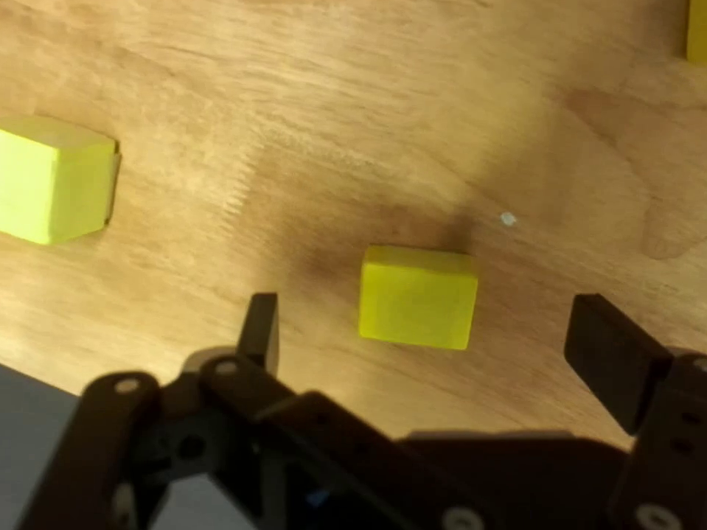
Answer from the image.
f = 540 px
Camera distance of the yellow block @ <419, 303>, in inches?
Somewhere near 7in.
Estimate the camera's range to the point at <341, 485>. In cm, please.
It's about 8cm away.
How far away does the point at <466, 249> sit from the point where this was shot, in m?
0.19m or so.
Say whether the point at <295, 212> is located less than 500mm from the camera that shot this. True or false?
true
